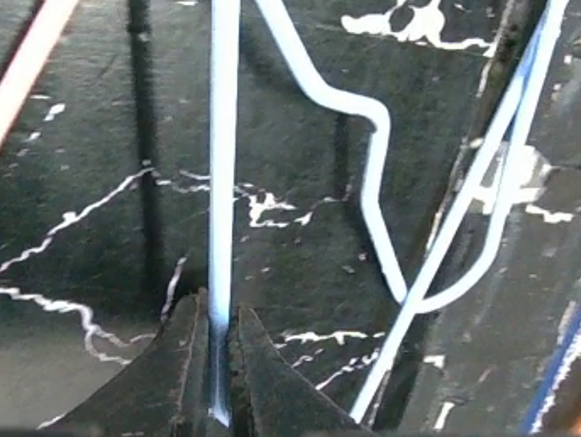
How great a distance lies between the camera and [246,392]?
3.60 inches

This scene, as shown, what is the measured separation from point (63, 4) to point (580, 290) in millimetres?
193

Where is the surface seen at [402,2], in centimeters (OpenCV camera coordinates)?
(2.3, -4.6, 14.4)

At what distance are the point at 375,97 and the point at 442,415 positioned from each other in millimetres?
124

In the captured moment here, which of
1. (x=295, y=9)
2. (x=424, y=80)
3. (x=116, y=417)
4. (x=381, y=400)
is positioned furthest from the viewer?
(x=381, y=400)

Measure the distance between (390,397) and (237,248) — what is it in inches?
3.41

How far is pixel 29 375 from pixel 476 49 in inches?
4.91

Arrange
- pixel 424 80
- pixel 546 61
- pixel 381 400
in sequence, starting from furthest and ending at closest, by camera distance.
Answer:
pixel 381 400 → pixel 546 61 → pixel 424 80

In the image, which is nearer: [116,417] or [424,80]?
[116,417]

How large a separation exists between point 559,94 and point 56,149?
0.14 metres

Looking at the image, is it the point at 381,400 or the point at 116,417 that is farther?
the point at 381,400

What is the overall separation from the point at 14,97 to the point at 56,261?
34 millimetres

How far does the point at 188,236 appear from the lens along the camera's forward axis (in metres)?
0.14

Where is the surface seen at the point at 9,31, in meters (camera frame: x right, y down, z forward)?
(-0.046, -0.031, 0.106)

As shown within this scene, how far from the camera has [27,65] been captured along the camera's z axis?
0.11 m

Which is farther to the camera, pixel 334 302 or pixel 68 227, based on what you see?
pixel 334 302

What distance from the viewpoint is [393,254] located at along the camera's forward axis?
0.575 feet

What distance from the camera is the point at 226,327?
12.6cm

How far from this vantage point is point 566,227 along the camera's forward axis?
0.21 metres

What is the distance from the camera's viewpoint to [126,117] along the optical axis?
123mm

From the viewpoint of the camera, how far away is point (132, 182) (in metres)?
0.13

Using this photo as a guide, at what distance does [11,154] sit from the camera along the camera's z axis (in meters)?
0.12

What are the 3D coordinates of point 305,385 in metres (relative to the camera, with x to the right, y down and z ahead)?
(0.002, 0.024, 0.095)
